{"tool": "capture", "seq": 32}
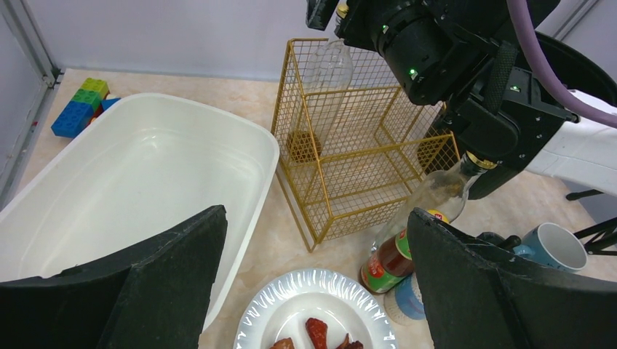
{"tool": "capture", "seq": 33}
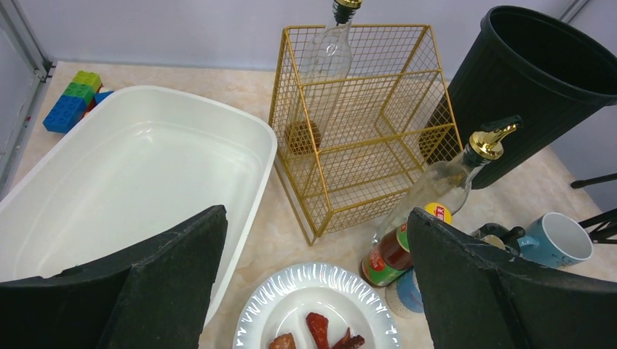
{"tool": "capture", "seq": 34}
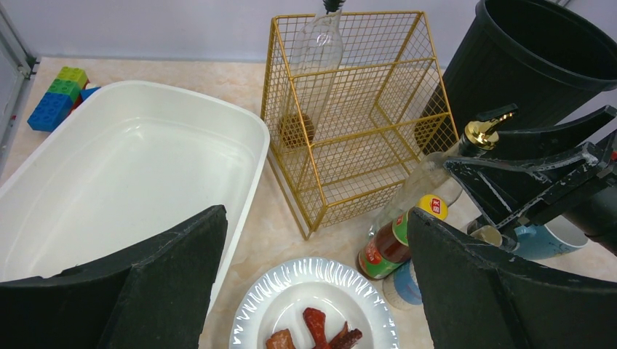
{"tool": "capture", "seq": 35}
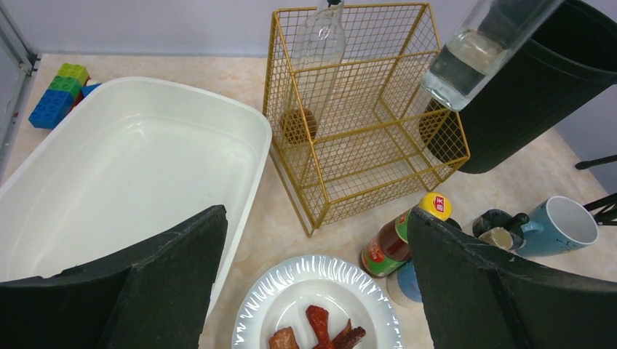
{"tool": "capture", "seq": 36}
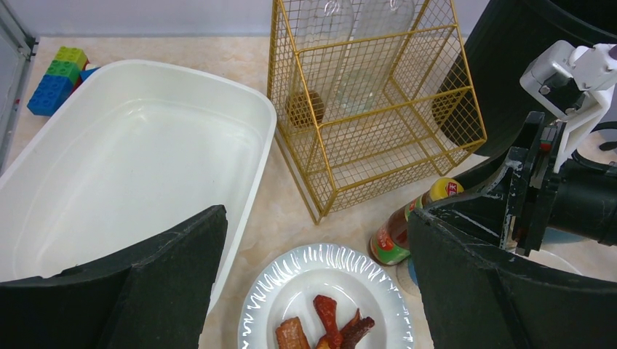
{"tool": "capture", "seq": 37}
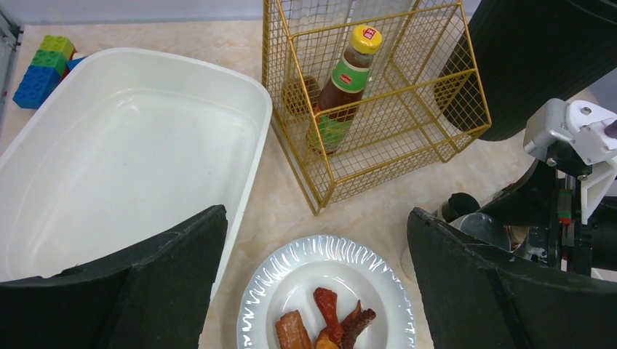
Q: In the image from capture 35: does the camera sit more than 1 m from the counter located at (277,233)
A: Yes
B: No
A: B
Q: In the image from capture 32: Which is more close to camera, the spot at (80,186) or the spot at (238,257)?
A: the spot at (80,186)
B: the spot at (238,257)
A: B
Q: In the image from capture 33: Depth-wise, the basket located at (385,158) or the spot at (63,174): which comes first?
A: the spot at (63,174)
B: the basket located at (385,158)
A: A
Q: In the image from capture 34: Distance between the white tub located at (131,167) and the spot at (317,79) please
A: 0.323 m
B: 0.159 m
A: A
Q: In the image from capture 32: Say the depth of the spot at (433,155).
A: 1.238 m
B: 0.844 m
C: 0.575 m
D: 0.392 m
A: C
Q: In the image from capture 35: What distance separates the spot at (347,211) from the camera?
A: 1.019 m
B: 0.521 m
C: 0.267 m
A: B
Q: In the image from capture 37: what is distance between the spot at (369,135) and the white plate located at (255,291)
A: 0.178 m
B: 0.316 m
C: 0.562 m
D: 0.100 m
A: B
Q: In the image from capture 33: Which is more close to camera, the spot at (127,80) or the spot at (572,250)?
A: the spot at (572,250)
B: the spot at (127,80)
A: A
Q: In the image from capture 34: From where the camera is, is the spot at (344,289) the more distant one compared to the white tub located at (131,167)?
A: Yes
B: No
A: B
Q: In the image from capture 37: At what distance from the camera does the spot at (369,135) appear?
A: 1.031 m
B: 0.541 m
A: B
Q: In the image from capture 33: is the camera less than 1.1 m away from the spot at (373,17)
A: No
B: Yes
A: B
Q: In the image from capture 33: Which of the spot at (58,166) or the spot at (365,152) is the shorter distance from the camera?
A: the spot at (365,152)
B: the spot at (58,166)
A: B
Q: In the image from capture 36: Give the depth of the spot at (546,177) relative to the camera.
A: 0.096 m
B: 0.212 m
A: B
